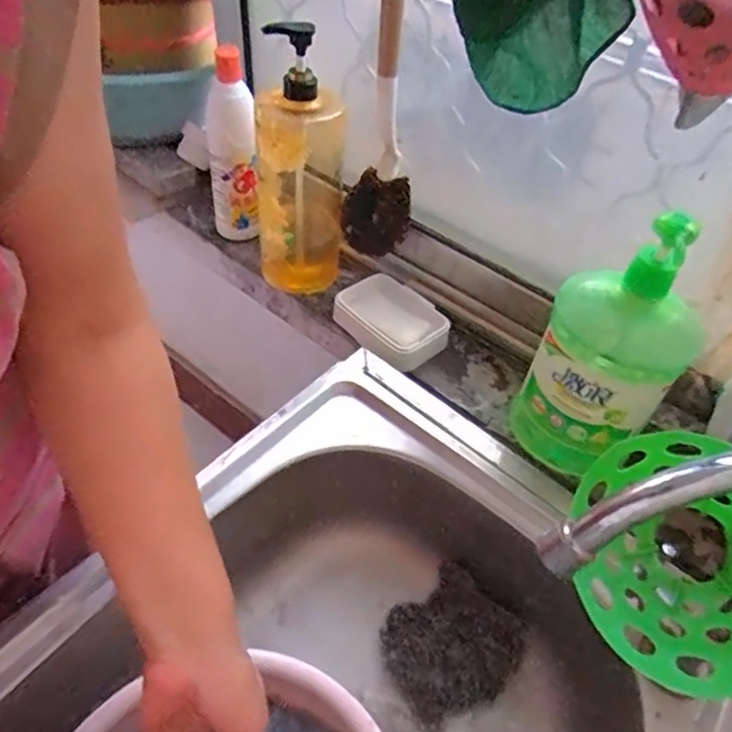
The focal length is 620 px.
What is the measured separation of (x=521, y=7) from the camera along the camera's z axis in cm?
40.0

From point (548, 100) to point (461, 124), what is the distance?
33.6cm

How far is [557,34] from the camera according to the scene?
0.409m

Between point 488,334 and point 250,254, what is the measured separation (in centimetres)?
32.8

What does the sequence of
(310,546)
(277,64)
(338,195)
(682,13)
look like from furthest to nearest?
(277,64) > (338,195) > (310,546) > (682,13)

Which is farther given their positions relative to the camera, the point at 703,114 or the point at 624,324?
the point at 624,324

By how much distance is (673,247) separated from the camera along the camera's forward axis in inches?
17.23

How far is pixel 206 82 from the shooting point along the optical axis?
2.620 feet

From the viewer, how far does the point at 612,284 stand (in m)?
0.510

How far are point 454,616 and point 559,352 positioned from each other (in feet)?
0.934

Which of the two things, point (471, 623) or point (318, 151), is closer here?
point (471, 623)

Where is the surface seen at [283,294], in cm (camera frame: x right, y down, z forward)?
(-10.2, -8.9, 76.3)

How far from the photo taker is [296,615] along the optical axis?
63.0cm

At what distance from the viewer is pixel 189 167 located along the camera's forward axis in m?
0.840

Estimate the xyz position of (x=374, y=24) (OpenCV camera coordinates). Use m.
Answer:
(0.010, -0.425, 0.759)

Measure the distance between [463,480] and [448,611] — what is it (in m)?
0.146

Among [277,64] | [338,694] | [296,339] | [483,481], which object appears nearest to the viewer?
[338,694]

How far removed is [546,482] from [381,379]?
193 mm

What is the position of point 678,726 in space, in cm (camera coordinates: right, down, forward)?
(22.6, 26.0, 44.6)

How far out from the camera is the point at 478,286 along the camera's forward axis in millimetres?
690

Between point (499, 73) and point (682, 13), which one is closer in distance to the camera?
point (682, 13)

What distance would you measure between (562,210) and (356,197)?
0.781ft

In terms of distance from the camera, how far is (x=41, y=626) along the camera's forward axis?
459 millimetres
